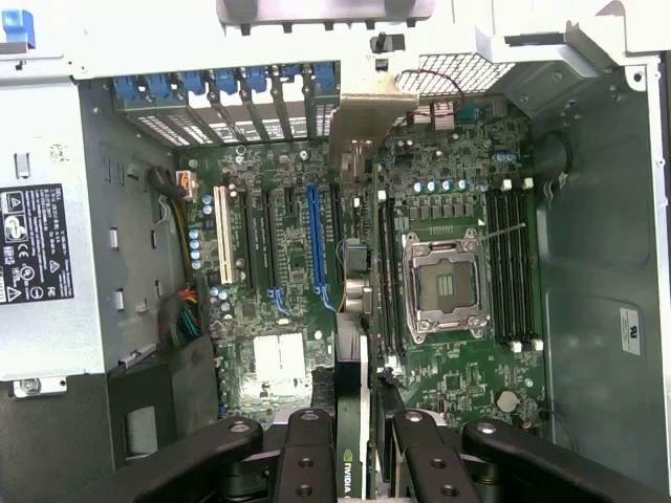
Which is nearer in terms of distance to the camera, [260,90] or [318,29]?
[260,90]

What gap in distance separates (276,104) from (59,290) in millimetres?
177

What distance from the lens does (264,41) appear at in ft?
0.74

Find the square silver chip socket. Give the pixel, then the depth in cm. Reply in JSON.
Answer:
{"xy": [447, 283], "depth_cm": 38.1}

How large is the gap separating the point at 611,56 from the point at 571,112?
0.08 metres

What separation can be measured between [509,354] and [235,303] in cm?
26.0

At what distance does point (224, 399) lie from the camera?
0.38 meters

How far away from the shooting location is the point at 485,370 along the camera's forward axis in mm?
387

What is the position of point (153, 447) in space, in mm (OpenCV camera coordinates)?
(-111, 117, 250)

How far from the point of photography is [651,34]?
23.4 centimetres

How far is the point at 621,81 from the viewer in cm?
24.2

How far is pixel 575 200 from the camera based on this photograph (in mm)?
327

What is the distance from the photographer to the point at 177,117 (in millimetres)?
288

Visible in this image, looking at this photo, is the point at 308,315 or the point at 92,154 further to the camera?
the point at 308,315

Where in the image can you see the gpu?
[354, 313]

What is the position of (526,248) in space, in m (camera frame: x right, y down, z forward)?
(0.179, -0.007, 0.383)

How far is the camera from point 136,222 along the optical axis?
0.29 meters

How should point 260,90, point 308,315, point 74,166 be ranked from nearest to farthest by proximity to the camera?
point 74,166 < point 260,90 < point 308,315

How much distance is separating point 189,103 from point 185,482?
243 mm
